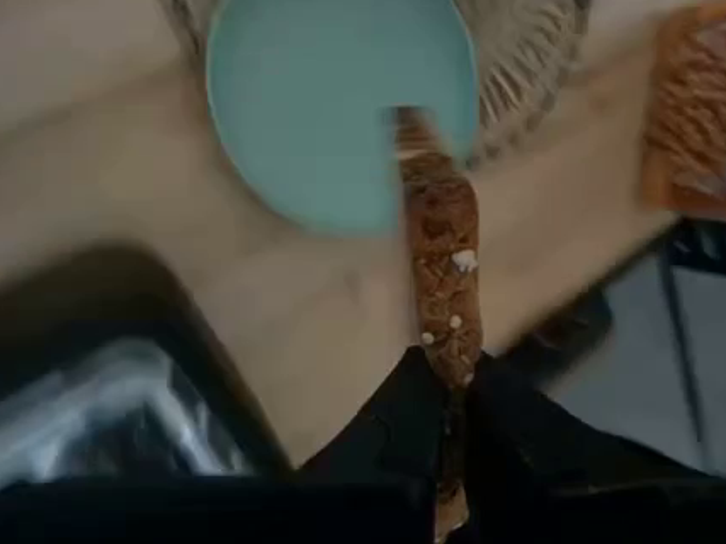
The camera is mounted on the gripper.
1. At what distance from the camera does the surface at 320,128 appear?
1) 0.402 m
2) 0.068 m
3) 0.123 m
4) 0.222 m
1) 0.402 m
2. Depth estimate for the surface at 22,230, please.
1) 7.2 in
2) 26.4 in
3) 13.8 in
3) 13.8 in
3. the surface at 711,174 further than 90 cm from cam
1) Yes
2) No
2) No
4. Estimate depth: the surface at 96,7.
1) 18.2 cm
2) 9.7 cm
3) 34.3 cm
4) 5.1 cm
3) 34.3 cm
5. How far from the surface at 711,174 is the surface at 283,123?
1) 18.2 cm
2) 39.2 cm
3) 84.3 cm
2) 39.2 cm
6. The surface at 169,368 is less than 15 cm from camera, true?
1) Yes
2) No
2) No
